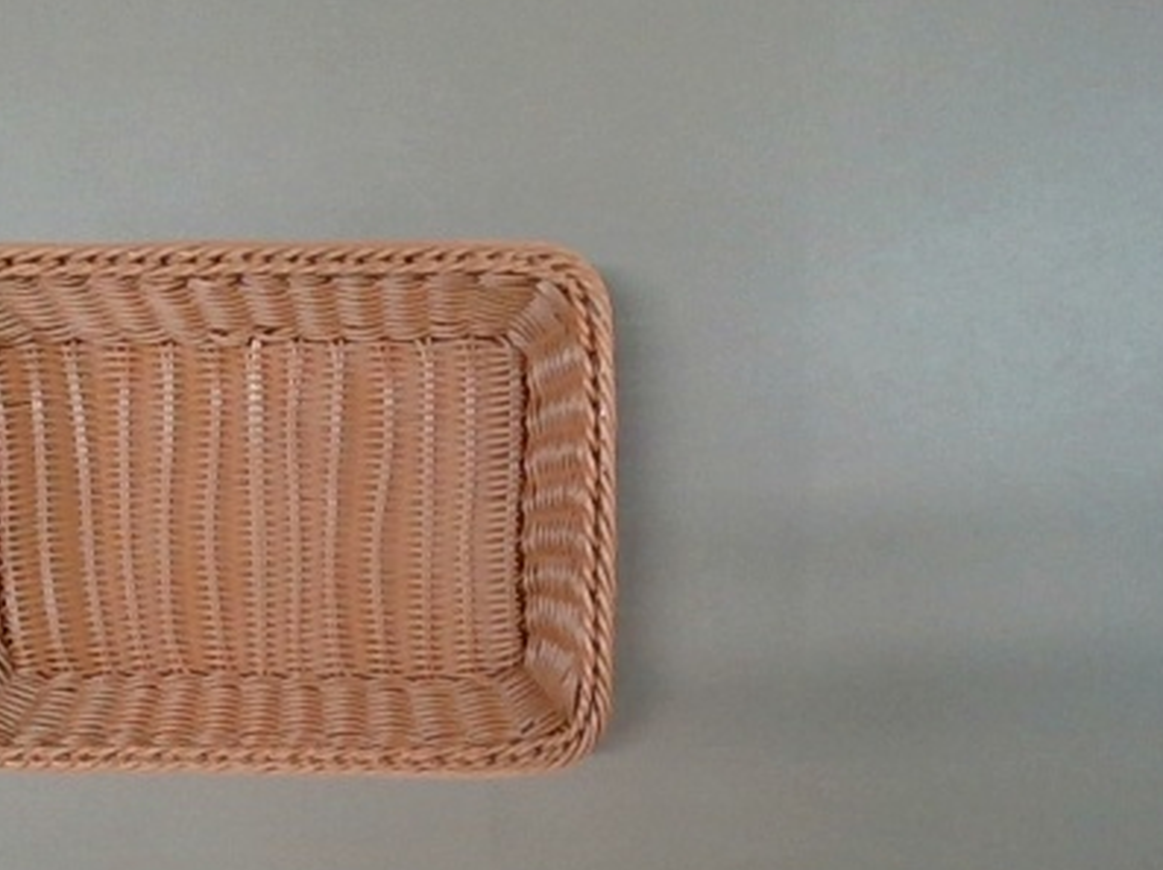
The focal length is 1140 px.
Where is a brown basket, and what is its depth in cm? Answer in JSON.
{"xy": [227, 505], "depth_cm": 58.3}
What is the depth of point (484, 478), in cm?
57.9
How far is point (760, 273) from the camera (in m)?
0.571
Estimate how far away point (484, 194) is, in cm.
56.8
